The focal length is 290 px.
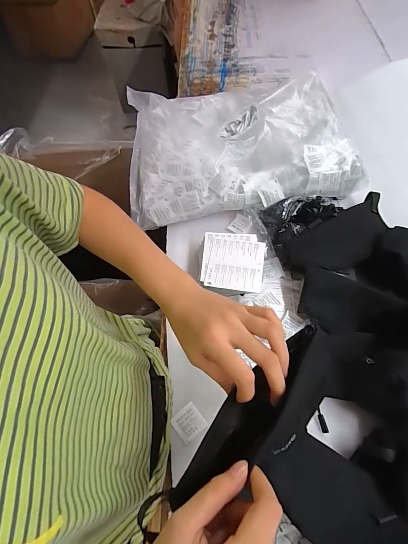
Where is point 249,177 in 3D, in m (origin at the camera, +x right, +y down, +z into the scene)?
(0.086, -0.178, 0.544)

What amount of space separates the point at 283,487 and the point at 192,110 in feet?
2.250

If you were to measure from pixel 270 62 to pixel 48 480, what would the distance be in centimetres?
109.3

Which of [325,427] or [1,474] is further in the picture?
[325,427]

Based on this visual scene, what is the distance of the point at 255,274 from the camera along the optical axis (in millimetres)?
468

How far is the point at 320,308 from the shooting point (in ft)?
1.412

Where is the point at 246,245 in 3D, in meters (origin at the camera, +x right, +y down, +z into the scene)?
(0.072, -0.046, 0.496)

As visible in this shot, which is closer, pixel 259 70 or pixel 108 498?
pixel 108 498

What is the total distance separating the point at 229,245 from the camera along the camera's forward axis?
1.637 feet

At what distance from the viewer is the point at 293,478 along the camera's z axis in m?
0.345

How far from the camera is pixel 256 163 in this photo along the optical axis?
0.547 meters

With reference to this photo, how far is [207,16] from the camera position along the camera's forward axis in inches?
39.43

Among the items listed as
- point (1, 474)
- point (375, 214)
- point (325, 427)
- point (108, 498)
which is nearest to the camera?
point (1, 474)

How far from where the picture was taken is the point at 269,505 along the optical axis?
18.1 cm

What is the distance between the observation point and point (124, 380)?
0.308m

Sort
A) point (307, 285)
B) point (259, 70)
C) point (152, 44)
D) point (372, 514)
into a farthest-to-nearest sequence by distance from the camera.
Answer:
point (152, 44), point (259, 70), point (307, 285), point (372, 514)

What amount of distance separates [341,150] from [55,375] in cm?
59.2

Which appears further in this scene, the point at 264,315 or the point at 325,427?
the point at 325,427

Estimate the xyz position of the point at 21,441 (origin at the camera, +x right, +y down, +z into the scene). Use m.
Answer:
(-0.122, 0.114, 0.193)

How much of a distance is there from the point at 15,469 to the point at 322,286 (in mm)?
424

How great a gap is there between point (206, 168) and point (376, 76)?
507mm

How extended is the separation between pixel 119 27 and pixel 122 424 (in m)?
2.161

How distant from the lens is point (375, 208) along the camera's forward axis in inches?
20.69
